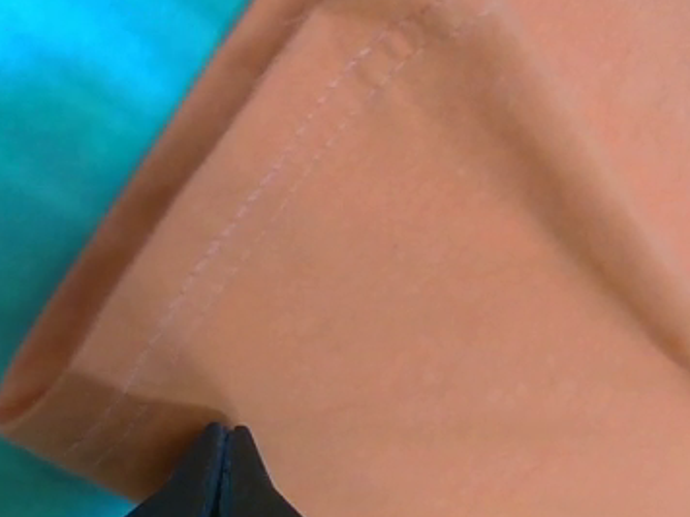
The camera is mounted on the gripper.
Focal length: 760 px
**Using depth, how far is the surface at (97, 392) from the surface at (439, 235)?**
2.9 inches

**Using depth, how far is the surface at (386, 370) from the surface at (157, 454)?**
2.0 inches

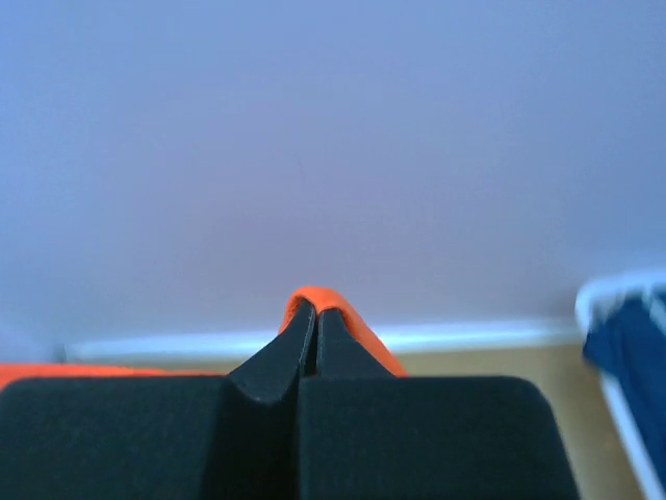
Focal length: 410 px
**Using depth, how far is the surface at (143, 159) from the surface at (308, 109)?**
7.3 inches

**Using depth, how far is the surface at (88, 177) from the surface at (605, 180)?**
20.8 inches

